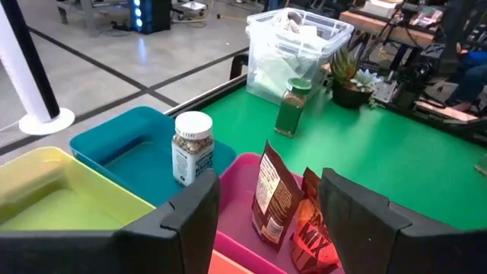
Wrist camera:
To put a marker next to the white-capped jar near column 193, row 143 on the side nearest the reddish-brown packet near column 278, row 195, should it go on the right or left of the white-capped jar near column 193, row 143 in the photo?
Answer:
Right.
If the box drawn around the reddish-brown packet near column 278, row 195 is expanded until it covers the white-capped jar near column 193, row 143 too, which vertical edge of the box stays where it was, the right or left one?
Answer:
Right.
